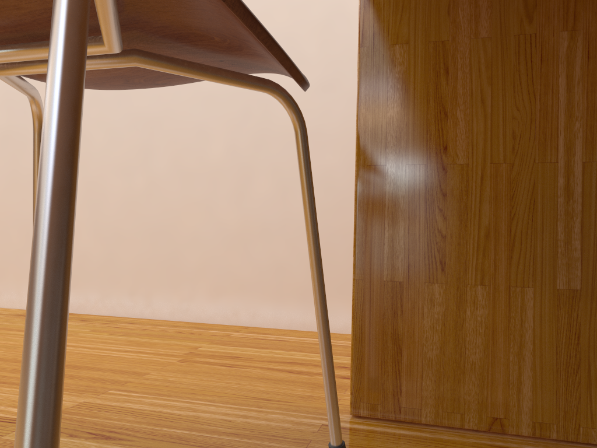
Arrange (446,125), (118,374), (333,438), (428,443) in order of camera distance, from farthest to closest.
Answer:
(118,374) > (446,125) > (428,443) > (333,438)

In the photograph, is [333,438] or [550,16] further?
[550,16]

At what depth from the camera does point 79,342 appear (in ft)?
3.45

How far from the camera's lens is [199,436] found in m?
0.56

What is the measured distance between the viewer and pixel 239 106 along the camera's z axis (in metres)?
1.33

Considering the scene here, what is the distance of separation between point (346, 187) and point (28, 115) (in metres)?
0.97

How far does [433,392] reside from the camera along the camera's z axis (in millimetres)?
613

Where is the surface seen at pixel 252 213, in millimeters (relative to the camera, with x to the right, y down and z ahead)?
(-117, -26, 1307)

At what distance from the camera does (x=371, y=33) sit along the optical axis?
0.65 m

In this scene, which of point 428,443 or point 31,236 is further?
point 31,236

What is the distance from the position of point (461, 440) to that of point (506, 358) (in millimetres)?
105

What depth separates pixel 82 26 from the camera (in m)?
0.18

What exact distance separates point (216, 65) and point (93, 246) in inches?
44.6

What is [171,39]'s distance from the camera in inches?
14.6

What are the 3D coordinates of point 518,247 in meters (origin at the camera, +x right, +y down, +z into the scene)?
(0.25, 0.03, 0.59)

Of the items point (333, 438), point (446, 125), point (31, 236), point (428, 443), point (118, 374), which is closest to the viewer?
point (333, 438)

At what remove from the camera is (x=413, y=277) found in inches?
24.6

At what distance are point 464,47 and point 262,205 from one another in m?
0.76

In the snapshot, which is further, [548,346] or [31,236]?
[31,236]

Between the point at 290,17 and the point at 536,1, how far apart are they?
81 centimetres

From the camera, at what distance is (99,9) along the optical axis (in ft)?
0.95

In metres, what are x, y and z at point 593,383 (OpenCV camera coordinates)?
(0.32, 0.17, 0.57)

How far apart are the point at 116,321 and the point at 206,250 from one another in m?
0.29
